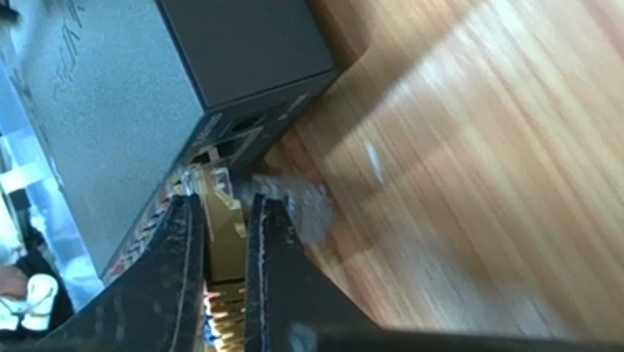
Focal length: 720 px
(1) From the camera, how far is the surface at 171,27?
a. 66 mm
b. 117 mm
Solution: b. 117 mm
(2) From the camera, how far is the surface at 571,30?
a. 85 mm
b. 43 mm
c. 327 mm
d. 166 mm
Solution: a. 85 mm
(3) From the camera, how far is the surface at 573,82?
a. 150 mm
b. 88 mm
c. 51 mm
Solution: b. 88 mm
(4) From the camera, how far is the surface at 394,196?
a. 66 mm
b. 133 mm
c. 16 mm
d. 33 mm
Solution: b. 133 mm
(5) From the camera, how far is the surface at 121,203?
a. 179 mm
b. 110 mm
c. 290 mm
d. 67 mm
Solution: a. 179 mm
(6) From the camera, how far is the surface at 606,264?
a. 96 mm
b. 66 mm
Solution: a. 96 mm
